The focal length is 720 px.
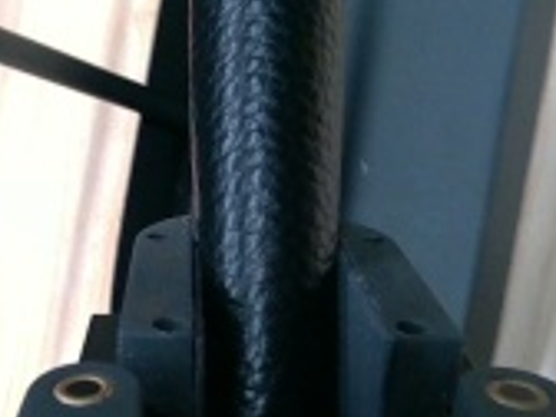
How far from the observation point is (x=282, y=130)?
0.307ft

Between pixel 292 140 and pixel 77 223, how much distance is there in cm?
30.1

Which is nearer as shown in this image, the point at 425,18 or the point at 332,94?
the point at 332,94

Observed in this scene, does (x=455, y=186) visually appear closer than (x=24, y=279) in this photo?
Yes

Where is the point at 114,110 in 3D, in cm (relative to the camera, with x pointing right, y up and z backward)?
(-8.6, 5.1, -36.9)

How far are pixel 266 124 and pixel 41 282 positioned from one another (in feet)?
1.06

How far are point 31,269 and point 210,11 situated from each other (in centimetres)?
33.0

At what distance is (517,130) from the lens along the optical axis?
0.24 m

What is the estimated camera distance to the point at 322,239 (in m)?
0.10

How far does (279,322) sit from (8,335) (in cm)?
34.8

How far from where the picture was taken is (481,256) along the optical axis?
216 millimetres

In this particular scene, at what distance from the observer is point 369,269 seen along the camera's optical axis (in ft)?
0.30

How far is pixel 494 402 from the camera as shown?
0.07 m

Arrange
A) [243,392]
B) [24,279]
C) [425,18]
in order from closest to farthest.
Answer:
1. [243,392]
2. [425,18]
3. [24,279]

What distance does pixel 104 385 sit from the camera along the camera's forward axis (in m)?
0.07

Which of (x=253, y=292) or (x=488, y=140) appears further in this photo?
(x=488, y=140)

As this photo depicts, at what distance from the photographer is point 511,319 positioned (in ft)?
0.76

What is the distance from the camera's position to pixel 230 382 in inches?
3.56

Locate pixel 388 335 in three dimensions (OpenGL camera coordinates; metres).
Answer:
(0.012, -0.014, -0.078)

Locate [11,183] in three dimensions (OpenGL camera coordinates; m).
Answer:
(-0.161, 0.015, -0.418)

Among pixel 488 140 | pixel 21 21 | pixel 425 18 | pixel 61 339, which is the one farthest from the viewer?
pixel 21 21

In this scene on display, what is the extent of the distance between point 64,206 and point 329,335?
31.5 centimetres
